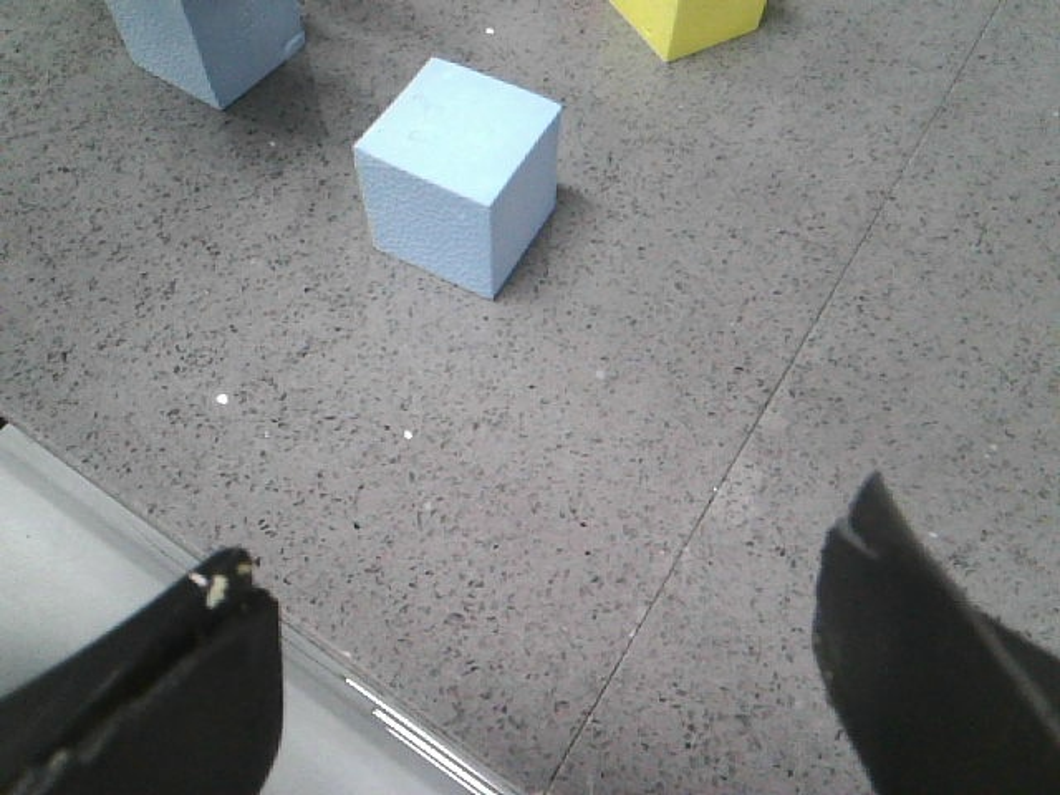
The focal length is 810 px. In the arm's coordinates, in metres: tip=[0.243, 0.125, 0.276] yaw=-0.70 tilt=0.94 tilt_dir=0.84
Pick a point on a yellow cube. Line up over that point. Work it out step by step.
Yellow cube: pixel (679, 28)
Going straight down, the gripper lands at: (530, 773)
Gap right in the picture ≈ 0.079 m
Gap up in the picture ≈ 0.331 m
Picture right, in the arm's axes = (cos(yaw), sin(yaw)) = (cos(-0.70), sin(-0.70)) = (0.765, -0.644)
Picture up, in the arm's axes = (-sin(yaw), cos(yaw)) = (0.644, 0.765)
Move = gap right × picture right + gap up × picture up = 0.079 × (0.765, -0.644) + 0.331 × (0.644, 0.765) = (0.274, 0.202) m
Goal = tip + move = (0.243, 0.125) + (0.274, 0.202) = (0.517, 0.327) m
Length of the move = √(0.274² + 0.202²) = 0.340 m
Already lined up (within 0.02 m)? 0.340 ≥ 0.02, so no
